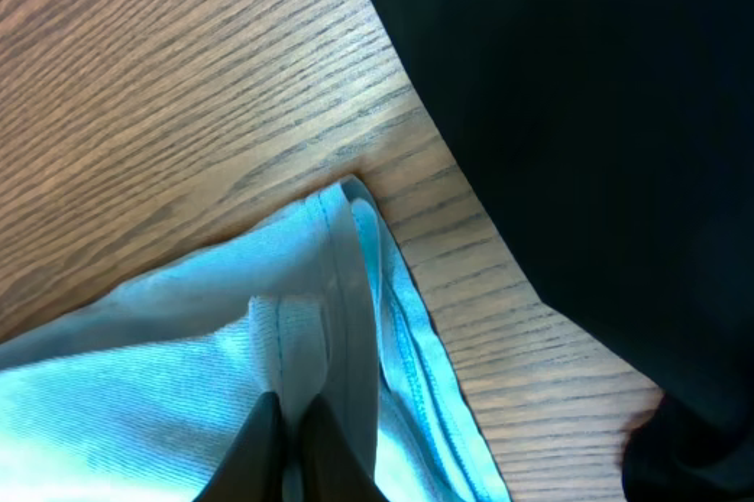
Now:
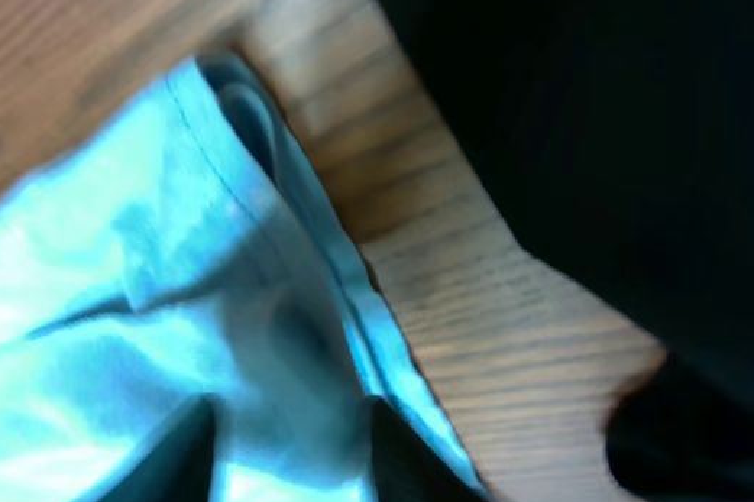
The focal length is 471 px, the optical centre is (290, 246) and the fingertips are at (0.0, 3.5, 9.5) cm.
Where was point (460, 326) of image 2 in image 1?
[498, 364]
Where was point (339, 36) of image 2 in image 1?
[419, 159]
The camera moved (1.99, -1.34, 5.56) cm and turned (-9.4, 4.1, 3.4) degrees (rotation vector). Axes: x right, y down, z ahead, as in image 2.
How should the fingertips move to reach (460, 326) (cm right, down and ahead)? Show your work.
Same point in image 1: (498, 364)
Lens distortion: small
Without the rotation = (498, 364) rotated by (9.4, -4.1, -3.4) degrees = (458, 272)
Disparity in y = 272 - 326 = -54 px
Pixels from centre = 272 - 246 = 26 px
Depth = (focal length * move down - pixels from centre * move ahead) / disparity = (471 * (-1.34) - 26 * 5.56) / (-54) = (-631.14 - 144.56) / (-54) = -775.7 / (-54) = 14.4 cm
Right of the camera = (x - centre x) * depth / focal length = (460 - 290) * 14.4 / 471 = 5.2 cm
Down from the camera = (y - centre y) * depth / focal length = (326 - 246) * 14.4 / 471 = 2.4 cm
From the fingertips = (right, down, depth) - fingertips = (5.2, 2.4, 14.4) - (0.0, 3.5, 9.5) = (5.2, -1.1, 4.9) cm
Would closing now pinch that exact spot? no
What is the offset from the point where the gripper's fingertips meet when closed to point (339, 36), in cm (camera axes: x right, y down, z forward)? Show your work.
Same point in image 1: (419, 159)
Lens distortion: small
Without the rotation = (419, 159) rotated by (9.4, -4.1, -3.4) degrees = (381, 71)
Disparity in x = 381 - 339 = 42 px
Pixels from centre = 381 - 290 = 91 px
Depth = (focal length * move right - pixels from centre * move ahead) / disparity = (471 * 1.99 - 91 * 5.56) / 42 = (937.29 - 505.96) / 42 = 431.33 / 42 = 10.3 cm
Right of the camera = (x - centre x) * depth / focal length = (339 - 290) * 10.3 / 471 = 1.1 cm
Down from the camera = (y - centre y) * depth / focal length = (36 - 246) * 10.3 / 471 = -4.6 cm
From the fingertips = (right, down, depth) - fingertips = (1.1, -4.6, 10.3) - (0.0, 3.5, 9.5) = (1.1, -8.1, 0.8) cm
Would closing now pinch that exact spot? no
